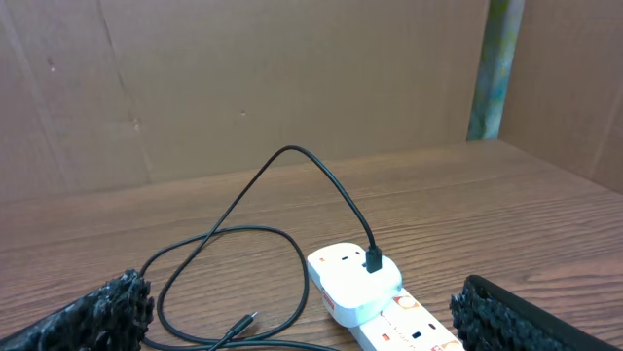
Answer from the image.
Q: Can you tell how far the surface at (251, 109) is from the camera, in cm?
A: About 59.6 cm
Q: Can you tell how far the surface at (384, 100) is from the camera, in cm?
A: About 63.9 cm
Q: Can you tell how far the surface at (28, 241) is from the camera, in cm?
A: About 45.9 cm
Q: Can you tell how far the surface at (359, 260) is from the camera, in cm?
A: About 29.0 cm
Q: Can you tell how far the surface at (226, 181) is from the camera, in cm?
A: About 59.8 cm
Q: Can you tell how far the surface at (283, 69) is from the camera, in cm?
A: About 57.8 cm
Q: Range to the surface at (195, 58), in cm?
A: About 54.3 cm
Q: Any idea how far the surface at (283, 69) is from the surface at (28, 241), in cm?
A: About 48.1 cm
